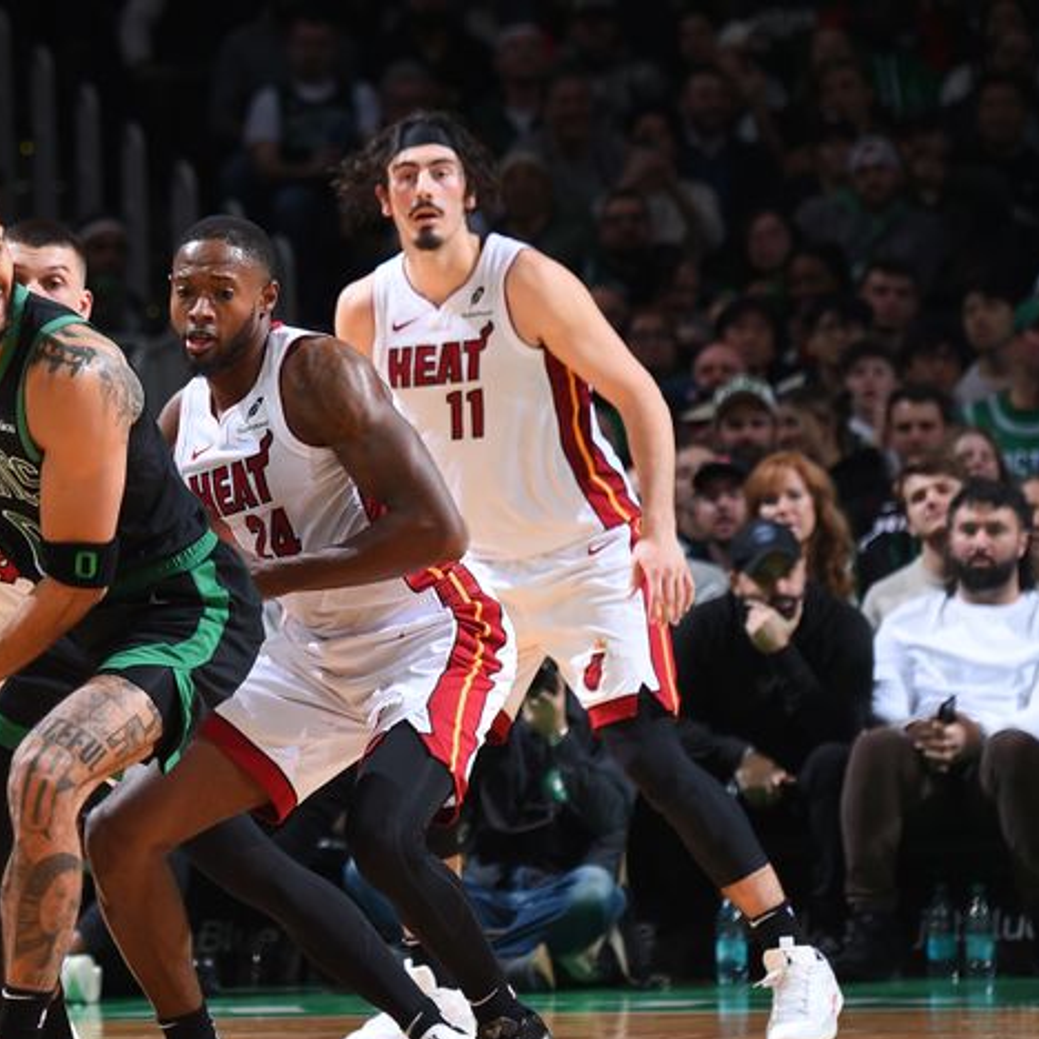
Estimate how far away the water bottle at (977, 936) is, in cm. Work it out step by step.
Edges: (979, 885), (979, 976)
Physical size ~ 27.4 cm
Size in the image = 976 - 885 = 91 px
Focal length ~ 5760 px
Depth = focal length * physical size / size in the image = 5760 * 27.4 / 91 = 1734.3 cm
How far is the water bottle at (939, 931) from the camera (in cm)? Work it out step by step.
Edges: (943, 887), (940, 975)
Physical size ~ 26.9 cm
Size in the image = sqrt((943 - 940)**2 + (975 - 887)**2) = 88 px
Depth = focal length * physical size / size in the image = 5760 * 26.9 / 88 = 1760.7 cm
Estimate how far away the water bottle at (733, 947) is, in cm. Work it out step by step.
Edges: (728, 901), (728, 984)
Physical size ~ 25.1 cm
Size in the image = 984 - 901 = 83 px
Depth = focal length * physical size / size in the image = 5760 * 25.1 / 83 = 1741.9 cm
